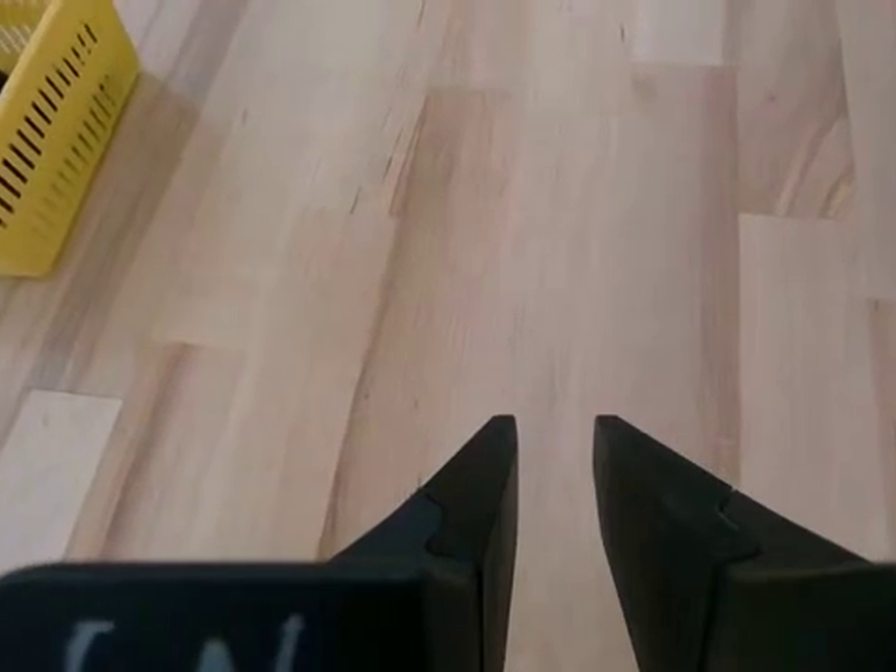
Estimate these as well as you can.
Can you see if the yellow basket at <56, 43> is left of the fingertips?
Yes
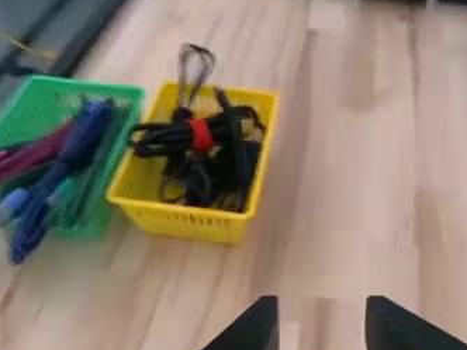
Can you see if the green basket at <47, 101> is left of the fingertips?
Yes
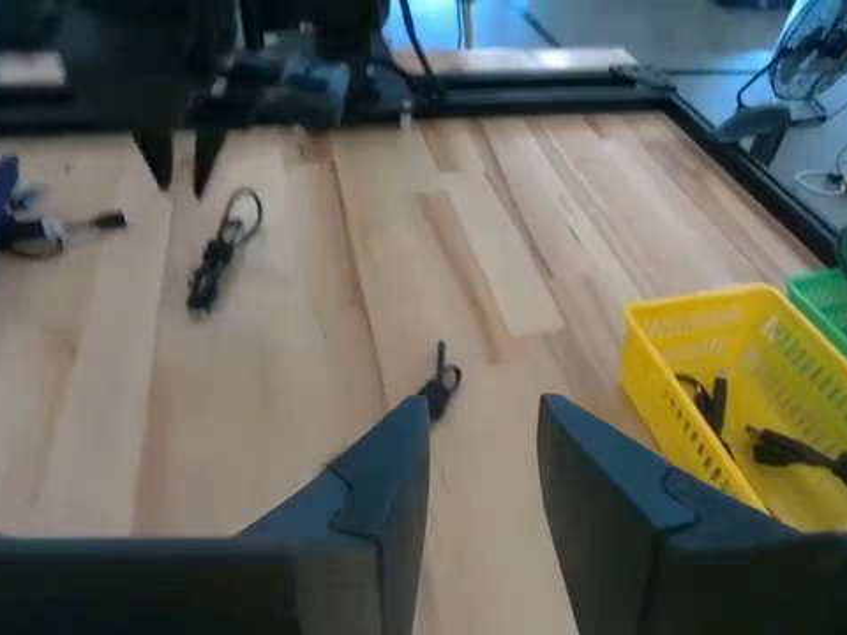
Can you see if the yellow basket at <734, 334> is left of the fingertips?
No
